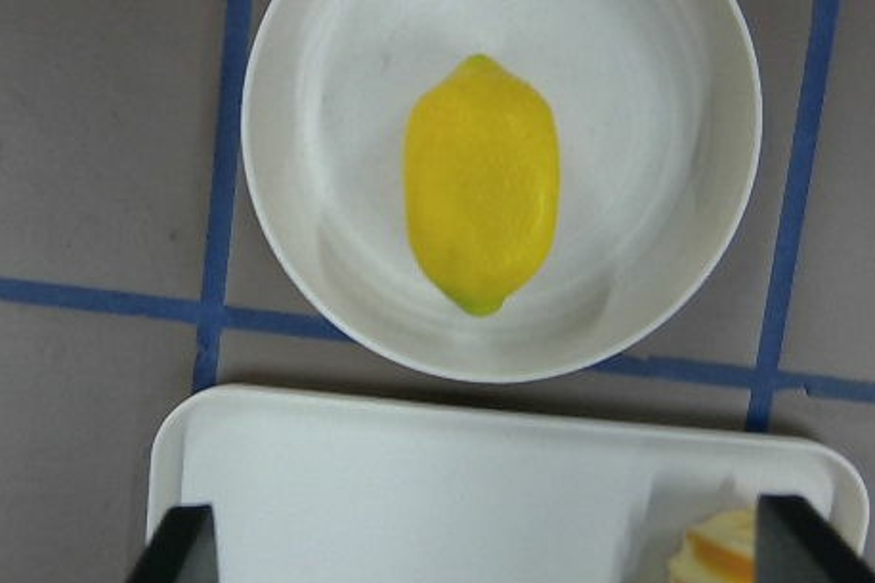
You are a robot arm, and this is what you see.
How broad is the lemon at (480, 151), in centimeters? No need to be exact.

Close to 5 centimeters.

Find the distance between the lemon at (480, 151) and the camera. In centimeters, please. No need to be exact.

Roughly 31 centimeters from the viewpoint.

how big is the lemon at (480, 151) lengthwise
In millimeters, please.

Maybe 98 millimeters.

